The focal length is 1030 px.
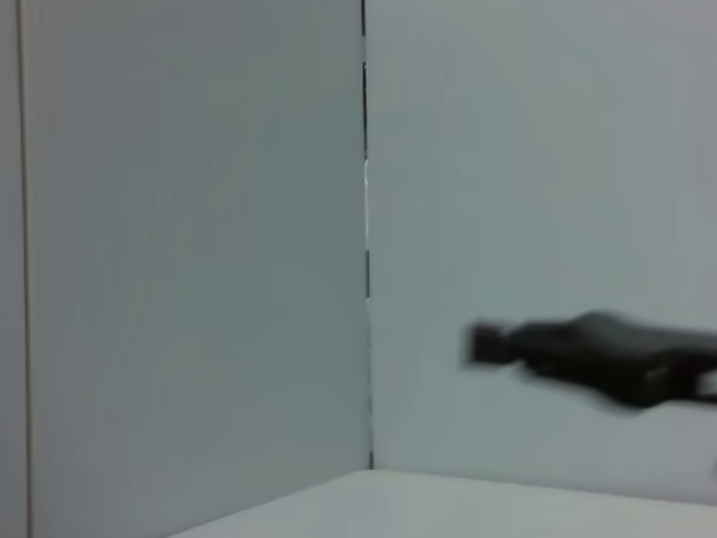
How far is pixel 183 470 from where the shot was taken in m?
0.721

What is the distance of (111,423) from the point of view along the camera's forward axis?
2.167ft

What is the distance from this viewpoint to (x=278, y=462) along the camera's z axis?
2.690ft

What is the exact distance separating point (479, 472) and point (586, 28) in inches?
14.81

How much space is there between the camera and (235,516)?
30.13 inches

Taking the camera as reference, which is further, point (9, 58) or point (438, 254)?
point (438, 254)

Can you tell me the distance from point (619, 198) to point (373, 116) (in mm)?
228

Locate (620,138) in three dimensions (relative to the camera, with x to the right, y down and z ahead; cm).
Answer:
(20.2, -10.1, 82.8)

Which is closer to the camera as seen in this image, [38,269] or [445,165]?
[38,269]

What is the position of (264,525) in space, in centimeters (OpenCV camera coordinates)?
(-6.7, 18.5, 74.5)

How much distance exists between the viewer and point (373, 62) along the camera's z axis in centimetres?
92.9

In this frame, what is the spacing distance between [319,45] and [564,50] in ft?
0.645

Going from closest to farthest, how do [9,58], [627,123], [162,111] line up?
[9,58] → [162,111] → [627,123]

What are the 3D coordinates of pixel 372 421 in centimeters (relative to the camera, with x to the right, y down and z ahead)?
(1.2, 13.9, 94.3)

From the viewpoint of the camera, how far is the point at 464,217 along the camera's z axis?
0.894 metres

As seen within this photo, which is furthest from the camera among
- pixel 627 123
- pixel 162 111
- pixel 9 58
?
pixel 627 123

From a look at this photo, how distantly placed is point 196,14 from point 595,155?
332mm

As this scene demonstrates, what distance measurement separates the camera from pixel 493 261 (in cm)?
88.3

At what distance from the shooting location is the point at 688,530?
0.728m

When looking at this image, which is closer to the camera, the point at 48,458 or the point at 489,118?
the point at 48,458

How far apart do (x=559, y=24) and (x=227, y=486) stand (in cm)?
44.7

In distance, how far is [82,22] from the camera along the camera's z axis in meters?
0.635

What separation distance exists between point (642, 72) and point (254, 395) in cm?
38.7
